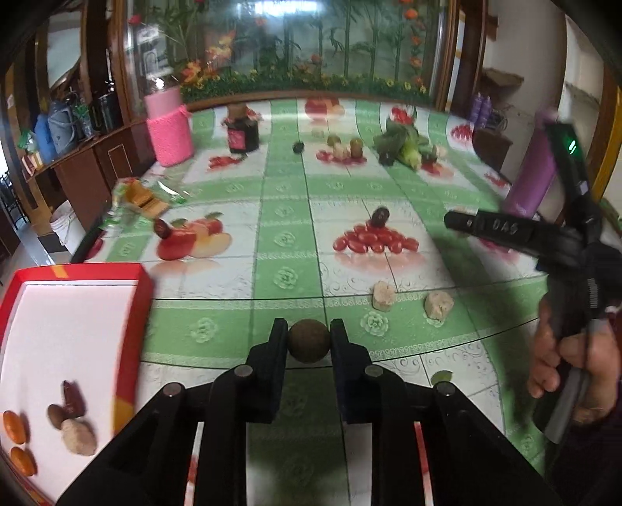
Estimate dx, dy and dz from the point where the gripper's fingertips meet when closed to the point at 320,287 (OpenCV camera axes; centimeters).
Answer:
(1.0, -1.4, 7.1)

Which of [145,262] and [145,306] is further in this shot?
[145,262]

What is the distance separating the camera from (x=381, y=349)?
0.165 metres

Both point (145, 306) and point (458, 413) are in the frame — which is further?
point (145, 306)

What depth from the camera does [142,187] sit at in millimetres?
272

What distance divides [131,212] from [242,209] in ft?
0.560

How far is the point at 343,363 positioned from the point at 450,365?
0.423 ft

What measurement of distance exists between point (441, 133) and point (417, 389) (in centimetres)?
64.2

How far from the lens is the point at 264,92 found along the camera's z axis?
0.975 meters

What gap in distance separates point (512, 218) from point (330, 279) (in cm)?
15.3

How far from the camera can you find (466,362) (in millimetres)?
152

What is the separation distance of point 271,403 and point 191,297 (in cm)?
15.4

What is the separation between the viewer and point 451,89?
1.033 m

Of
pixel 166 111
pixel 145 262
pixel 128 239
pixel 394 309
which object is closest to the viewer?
pixel 394 309

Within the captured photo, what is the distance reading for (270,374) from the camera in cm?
7.5

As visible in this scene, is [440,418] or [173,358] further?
[173,358]

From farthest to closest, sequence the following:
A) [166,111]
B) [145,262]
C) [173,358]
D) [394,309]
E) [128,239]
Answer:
[166,111]
[128,239]
[145,262]
[394,309]
[173,358]

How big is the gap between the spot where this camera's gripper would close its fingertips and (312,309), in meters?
0.057

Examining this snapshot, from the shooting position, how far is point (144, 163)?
0.383 m

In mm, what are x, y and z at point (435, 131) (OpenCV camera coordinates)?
(325, -337, 484)

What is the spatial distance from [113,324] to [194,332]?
3.25 inches

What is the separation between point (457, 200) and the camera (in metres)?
0.317

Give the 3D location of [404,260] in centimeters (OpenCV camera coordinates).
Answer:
(9.5, -0.3, 22.6)

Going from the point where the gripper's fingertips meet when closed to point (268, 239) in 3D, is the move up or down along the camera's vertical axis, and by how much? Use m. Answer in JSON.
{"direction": "up", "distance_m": 0.058}

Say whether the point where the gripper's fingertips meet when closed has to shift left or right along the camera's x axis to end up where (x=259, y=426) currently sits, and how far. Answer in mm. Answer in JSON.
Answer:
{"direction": "left", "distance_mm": 31}

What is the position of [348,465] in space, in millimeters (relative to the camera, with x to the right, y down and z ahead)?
(24, 125, 108)

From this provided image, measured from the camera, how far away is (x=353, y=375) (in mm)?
73
